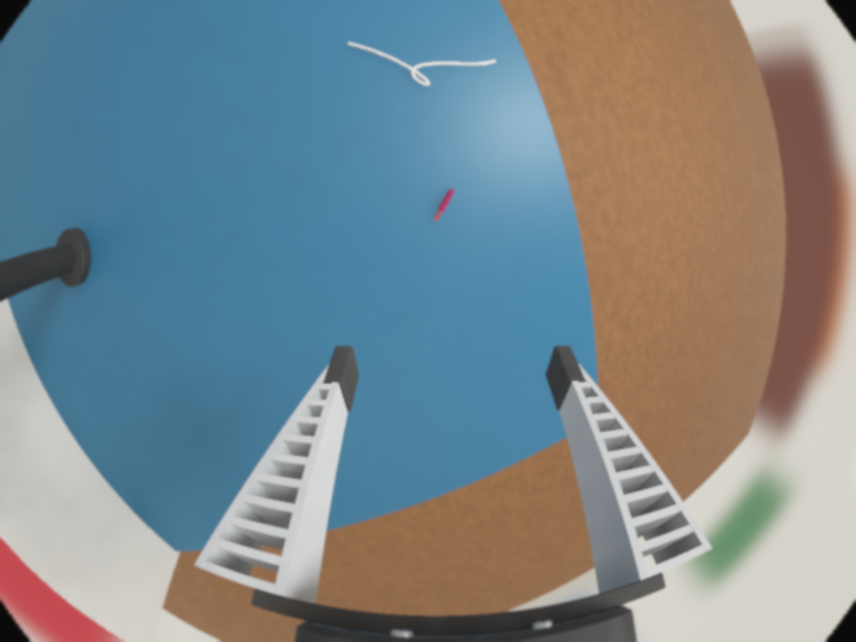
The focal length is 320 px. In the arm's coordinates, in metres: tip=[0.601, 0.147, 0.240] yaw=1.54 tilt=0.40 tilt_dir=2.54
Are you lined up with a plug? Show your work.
Plug: at (444, 202)
Going straight down, the gripper lands at: (396, 275)
Gap right in the image ≈ 0.059 m
Gap up in the image ≈ 0.091 m
Image right, in the arm's axes = (cos(yaw), sin(yaw)) = (cos(1.54), sin(1.54)) = (0.031, 1.000)
Image up, in the arm's axes = (-sin(yaw), cos(yaw)) = (-1.000, 0.031)
Move = gap right · image right + gap up · image up = 0.059 · (0.031, 1.000) + 0.091 · (-1.000, 0.031) = (-0.089, 0.062) m
Target = tip + move = (0.601, 0.147) + (-0.089, 0.062) = (0.512, 0.209) m
Distance to move = √((-0.089)² + 0.062²) = 0.108 m
Lined up (within 0.02 m)? 0.108 ≥ 0.02, so no
